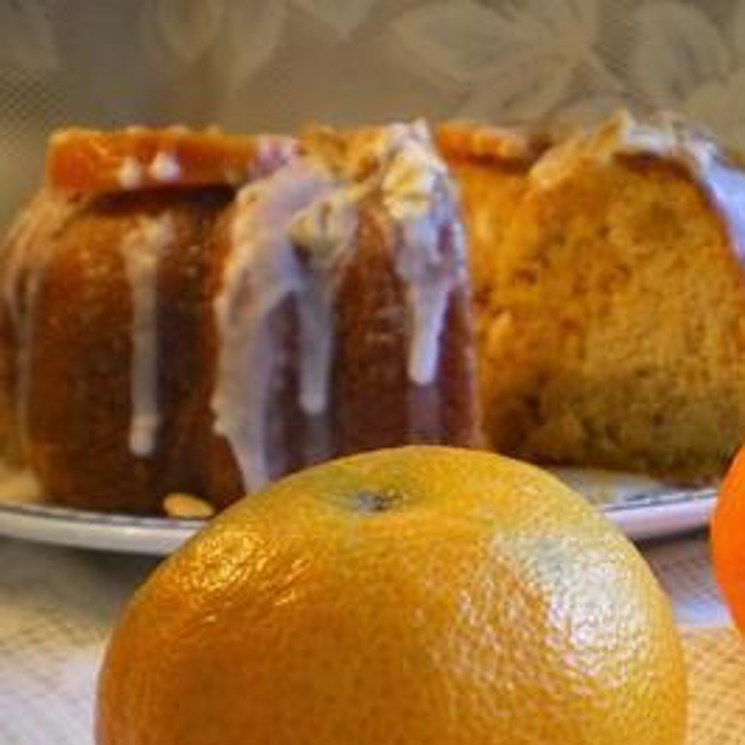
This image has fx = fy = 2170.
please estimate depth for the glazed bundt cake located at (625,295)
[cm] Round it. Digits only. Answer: 52
